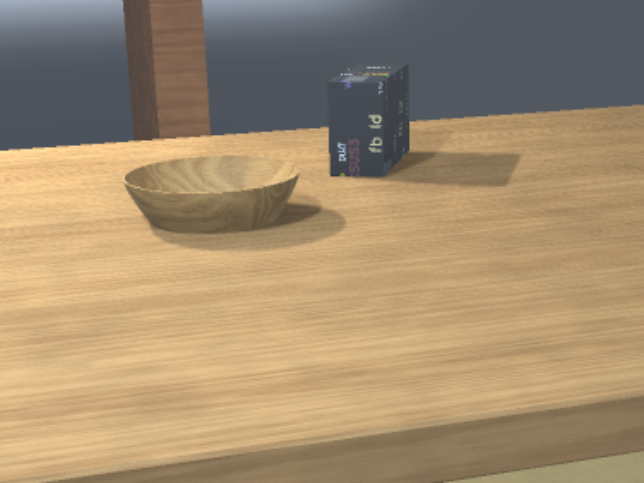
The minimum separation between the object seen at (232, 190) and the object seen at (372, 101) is 0.087 m.
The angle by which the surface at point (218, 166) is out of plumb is 23°.
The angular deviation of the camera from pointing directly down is 74°.
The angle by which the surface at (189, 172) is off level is 65°.
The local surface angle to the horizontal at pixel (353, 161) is 90°.
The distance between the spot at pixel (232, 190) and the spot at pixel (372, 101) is 0.200 m.
